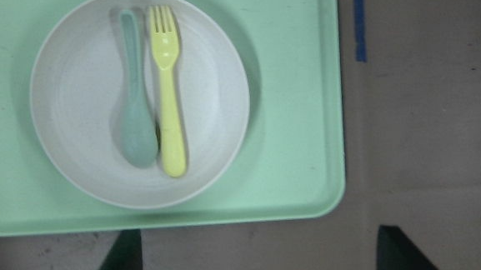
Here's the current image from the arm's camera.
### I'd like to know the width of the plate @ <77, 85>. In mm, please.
Looks like 200 mm.

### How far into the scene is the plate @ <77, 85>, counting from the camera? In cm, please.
It's about 36.6 cm away.

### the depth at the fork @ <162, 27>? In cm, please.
Somewhere near 35.7 cm.

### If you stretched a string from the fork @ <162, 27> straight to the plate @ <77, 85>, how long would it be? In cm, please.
It's about 9.8 cm.

